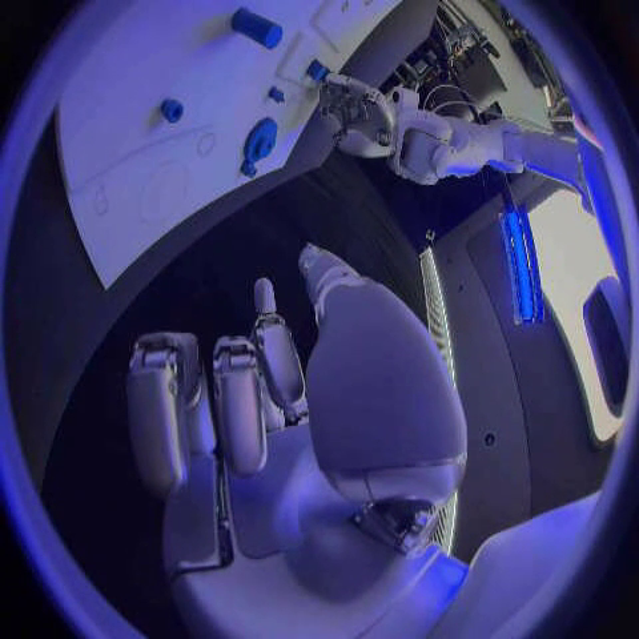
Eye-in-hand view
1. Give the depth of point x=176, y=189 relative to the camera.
14.3 centimeters
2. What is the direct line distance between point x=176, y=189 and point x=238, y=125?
9.5 centimeters
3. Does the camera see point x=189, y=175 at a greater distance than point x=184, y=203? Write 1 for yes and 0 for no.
0
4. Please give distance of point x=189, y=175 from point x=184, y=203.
3.3 centimeters
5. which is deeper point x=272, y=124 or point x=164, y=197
Point x=272, y=124
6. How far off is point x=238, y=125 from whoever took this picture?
15.7 centimeters
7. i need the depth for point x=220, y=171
19.1 centimeters
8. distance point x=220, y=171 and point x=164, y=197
8.7 centimeters
